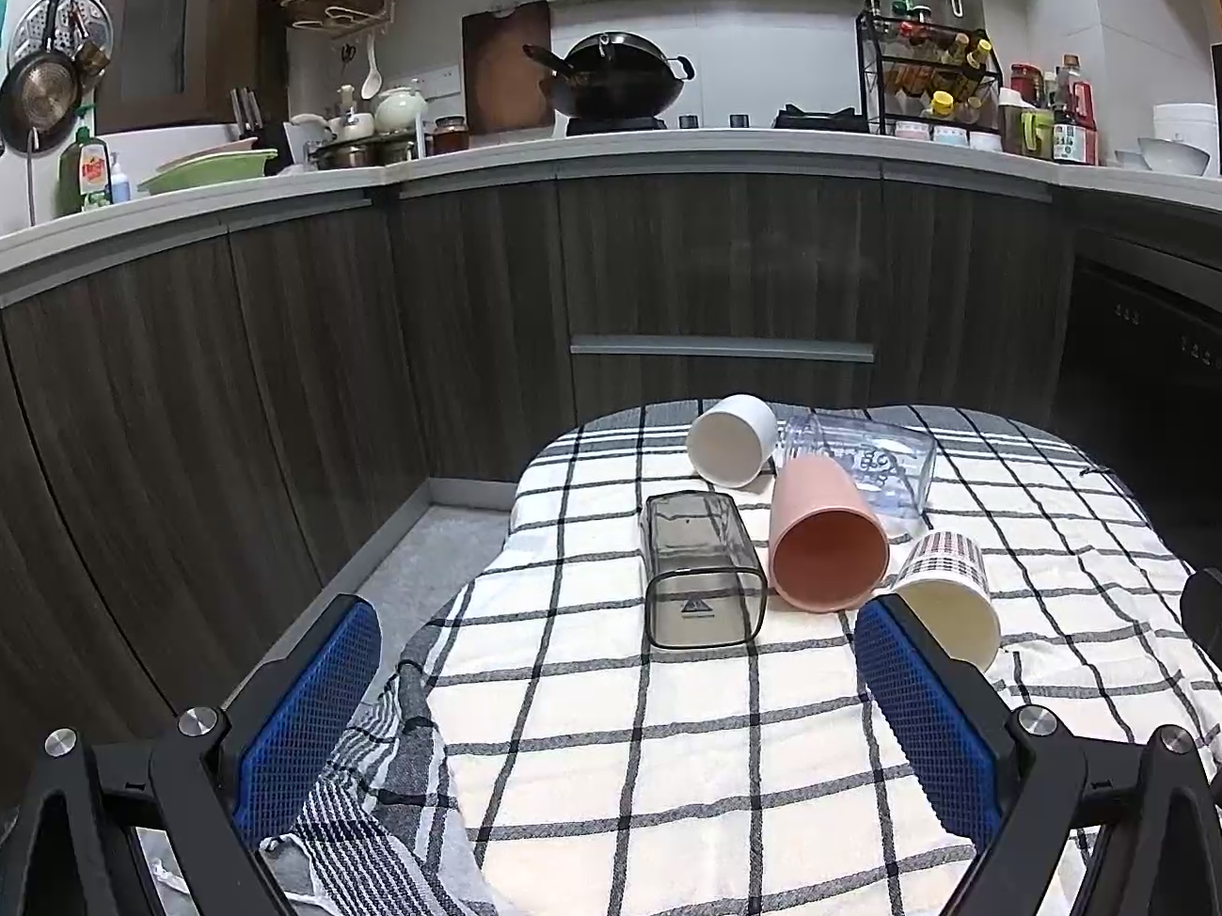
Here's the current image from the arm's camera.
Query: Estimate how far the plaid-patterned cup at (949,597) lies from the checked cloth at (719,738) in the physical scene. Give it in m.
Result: 0.135 m.
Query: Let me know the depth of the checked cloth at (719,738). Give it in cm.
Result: 25.7 cm.
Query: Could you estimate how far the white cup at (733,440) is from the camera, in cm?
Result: 47.4 cm.
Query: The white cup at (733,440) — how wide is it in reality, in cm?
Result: 8.2 cm.
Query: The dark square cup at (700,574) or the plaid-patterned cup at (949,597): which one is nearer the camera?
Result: The plaid-patterned cup.
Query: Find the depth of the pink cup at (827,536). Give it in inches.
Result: 13.8 in.
